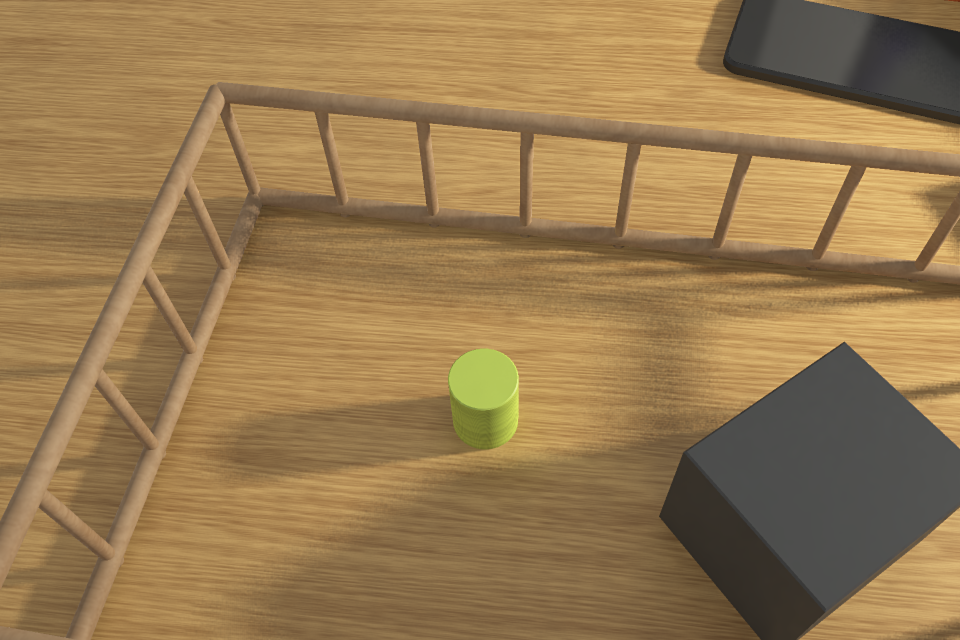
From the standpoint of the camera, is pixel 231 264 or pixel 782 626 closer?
pixel 782 626

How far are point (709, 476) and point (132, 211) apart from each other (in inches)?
13.12

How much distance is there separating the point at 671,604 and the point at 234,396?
21.4cm

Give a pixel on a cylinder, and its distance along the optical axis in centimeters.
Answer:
(484, 398), 36.4 centimeters

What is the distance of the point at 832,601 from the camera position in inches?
11.36

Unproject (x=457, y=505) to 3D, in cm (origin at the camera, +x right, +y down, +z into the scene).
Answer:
(-1.0, 7.9, 38.0)

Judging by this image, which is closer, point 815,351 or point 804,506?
point 804,506

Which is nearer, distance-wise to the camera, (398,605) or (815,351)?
(398,605)

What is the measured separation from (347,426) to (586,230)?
15.3cm

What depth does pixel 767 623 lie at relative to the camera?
1.089ft

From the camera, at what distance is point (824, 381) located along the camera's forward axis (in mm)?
332

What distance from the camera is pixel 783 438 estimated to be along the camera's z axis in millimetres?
320

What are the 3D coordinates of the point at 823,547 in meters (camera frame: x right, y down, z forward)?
(0.115, 0.076, 0.298)

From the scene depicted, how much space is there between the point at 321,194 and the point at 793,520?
28.4 centimetres

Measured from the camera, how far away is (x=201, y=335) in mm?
420

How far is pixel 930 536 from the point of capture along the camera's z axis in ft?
1.20

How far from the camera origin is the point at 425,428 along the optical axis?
40.0cm

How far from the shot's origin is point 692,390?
0.41 metres
